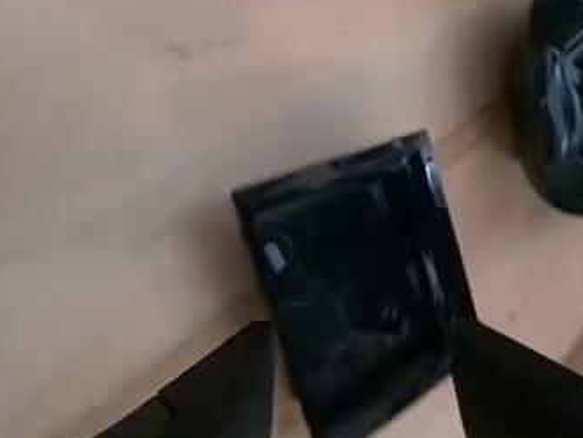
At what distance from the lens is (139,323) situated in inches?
4.61

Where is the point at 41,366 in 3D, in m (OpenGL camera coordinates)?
(-0.046, -0.027, -0.105)

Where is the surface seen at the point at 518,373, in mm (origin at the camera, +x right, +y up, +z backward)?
(32, -21, -77)

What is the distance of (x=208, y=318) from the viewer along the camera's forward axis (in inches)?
4.97

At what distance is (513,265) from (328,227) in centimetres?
9.5

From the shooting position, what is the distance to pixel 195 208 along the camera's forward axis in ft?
0.42

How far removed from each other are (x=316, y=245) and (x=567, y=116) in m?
0.11

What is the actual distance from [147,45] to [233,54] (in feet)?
0.07

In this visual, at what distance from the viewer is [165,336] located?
0.394 feet

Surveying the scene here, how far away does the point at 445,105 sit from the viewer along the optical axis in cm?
18.3

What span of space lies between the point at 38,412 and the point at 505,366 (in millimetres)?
82

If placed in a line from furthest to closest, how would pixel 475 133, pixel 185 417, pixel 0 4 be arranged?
pixel 475 133, pixel 0 4, pixel 185 417

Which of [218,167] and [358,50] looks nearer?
[218,167]

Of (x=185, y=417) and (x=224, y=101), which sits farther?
(x=224, y=101)

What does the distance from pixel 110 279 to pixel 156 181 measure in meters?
0.02

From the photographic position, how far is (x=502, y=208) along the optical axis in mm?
196

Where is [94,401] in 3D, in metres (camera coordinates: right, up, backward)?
(-0.038, -0.035, -0.110)

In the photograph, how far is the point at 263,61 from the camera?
0.14 meters

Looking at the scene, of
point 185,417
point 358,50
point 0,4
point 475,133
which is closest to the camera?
point 185,417

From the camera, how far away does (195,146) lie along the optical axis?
129mm

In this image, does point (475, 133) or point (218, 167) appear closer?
point (218, 167)

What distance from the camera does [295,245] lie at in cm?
12.4

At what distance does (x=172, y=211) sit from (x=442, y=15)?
0.12 meters
